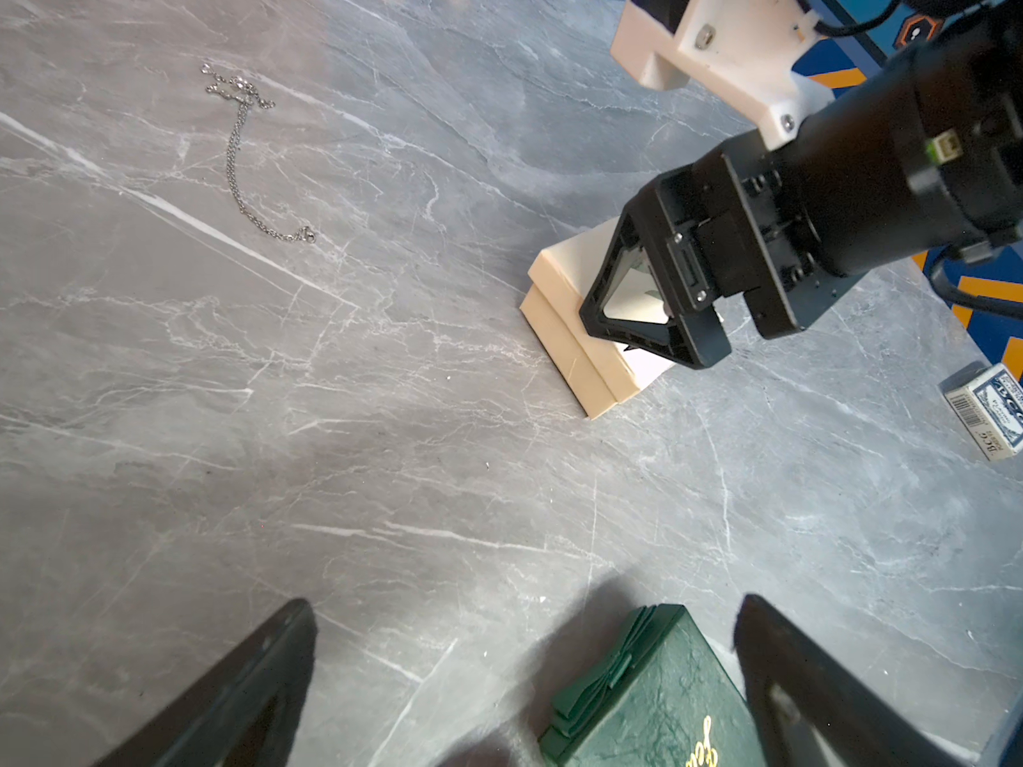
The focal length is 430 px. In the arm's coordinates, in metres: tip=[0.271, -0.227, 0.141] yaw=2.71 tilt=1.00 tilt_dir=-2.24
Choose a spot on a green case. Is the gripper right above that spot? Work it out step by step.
Green case: pixel (654, 707)
Where the gripper would land: (435, 619)
Offset right in the image ≈ 0.089 m
Offset up in the image ≈ -0.032 m
Image right, in the arm's axes = (cos(yaw), sin(yaw)) = (cos(2.71), sin(2.71)) = (-0.908, 0.418)
Image up, in the arm's axes = (-sin(yaw), cos(yaw)) = (-0.418, -0.908)
Move = offset right × image right + offset up × image up = 0.089 × (-0.908, 0.418) + (-0.032) × (-0.418, -0.908) = (-0.067, 0.066) m
New position = tip + move = (0.271, -0.227) + (-0.067, 0.066) = (0.204, -0.161) m
Length of the move = √((-0.067)² + 0.066²) = 0.094 m
Lined up (within 0.02 m)? 0.094 ≥ 0.02, so no
